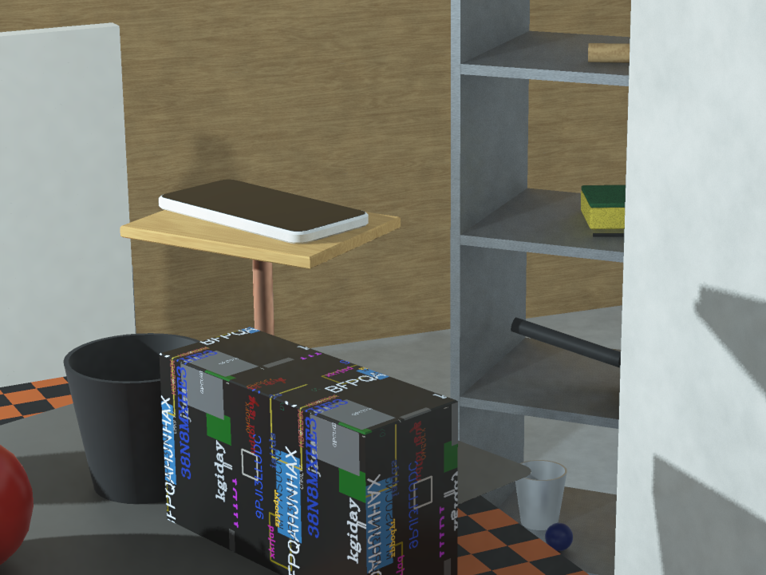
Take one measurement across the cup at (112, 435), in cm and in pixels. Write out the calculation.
Real size ≈ 10.4 cm
Endpoints: (100, 495), (135, 334)
Size in pixels = √((135 − 100)² + (495 − 334)²) = 165 px
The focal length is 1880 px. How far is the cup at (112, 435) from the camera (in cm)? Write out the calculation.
Distance from the camera = focal length × real size ÷ size in pixels = 1880 × 10.4 ÷ 165 = 118.5 cm
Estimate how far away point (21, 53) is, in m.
1.628
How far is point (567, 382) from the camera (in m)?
2.662
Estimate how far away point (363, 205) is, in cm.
421.8
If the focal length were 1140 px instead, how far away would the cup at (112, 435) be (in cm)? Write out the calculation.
Distance from the camera = focal length × real size ÷ size in pixels = 1140 × 10.4 ÷ 165 = 71.9 cm
